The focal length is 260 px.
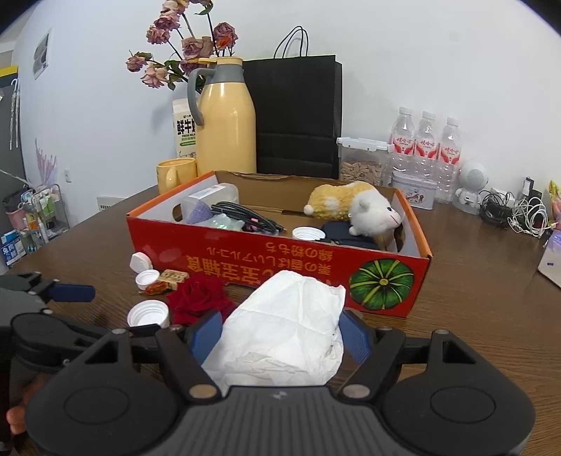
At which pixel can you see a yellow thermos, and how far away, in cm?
[226, 130], 48.8 cm

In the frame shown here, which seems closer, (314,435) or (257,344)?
(314,435)

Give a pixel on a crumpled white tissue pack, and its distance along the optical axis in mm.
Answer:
(284, 326), 128 mm

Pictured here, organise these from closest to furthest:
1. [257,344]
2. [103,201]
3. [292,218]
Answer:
[257,344] < [292,218] < [103,201]

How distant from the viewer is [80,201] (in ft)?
4.03

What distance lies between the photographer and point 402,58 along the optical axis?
465 millimetres

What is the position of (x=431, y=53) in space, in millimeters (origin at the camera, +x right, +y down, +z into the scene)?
(379, -503, 424)

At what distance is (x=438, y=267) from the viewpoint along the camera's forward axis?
1.022ft

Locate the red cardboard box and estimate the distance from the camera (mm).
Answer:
[245, 260], 245 mm

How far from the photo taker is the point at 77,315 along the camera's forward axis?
8.59 inches

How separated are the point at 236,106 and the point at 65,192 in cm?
156.3

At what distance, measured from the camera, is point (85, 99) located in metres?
0.86

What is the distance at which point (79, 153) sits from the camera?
104.7 cm

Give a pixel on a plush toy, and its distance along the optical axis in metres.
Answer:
(354,207), 0.307 metres

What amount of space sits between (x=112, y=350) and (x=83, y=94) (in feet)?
4.92

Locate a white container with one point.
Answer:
(210, 200)

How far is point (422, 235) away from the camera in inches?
9.02

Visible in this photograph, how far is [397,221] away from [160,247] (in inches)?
10.95

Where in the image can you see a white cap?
(308, 233)

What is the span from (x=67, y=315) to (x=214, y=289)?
187 mm

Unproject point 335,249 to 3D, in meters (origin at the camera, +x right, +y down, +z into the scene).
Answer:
(0.045, -0.003, 0.214)

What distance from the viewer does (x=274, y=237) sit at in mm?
224

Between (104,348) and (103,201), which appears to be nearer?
(104,348)
